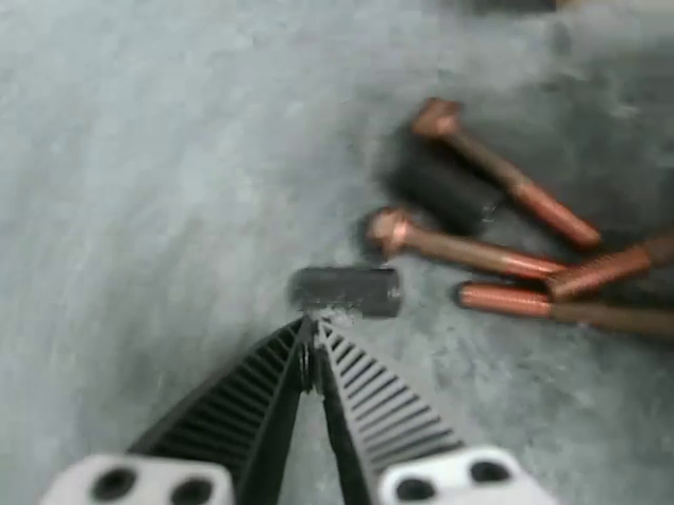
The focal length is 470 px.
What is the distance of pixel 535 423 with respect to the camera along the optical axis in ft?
0.500

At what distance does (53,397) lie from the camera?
220 mm

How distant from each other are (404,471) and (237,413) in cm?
3.5

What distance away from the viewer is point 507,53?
0.179m

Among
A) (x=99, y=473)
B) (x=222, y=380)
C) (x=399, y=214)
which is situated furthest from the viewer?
(x=399, y=214)

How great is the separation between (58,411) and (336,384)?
0.178 m

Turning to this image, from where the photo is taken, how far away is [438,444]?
0.082 metres

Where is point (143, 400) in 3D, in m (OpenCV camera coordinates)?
(-0.082, 0.062, 0.203)

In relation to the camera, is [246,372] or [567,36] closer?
[246,372]

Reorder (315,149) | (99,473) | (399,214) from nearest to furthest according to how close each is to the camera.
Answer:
(99,473), (399,214), (315,149)

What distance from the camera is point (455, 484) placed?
0.071 meters

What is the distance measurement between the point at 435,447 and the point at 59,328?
0.680 ft

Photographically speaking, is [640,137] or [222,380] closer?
[222,380]

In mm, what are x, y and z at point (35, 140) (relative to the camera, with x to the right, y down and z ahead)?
(-164, -61, 258)

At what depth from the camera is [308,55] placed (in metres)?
0.210

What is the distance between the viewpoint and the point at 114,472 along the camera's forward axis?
7.2 centimetres

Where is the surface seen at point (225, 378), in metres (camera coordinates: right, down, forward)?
(-0.024, 0.027, 0.102)

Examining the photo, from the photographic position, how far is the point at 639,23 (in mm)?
165

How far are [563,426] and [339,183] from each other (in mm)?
116

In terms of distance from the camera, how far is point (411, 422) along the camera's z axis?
88mm

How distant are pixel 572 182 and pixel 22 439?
0.853 ft

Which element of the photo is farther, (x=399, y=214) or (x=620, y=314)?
(x=399, y=214)

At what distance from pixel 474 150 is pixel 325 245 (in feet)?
0.215
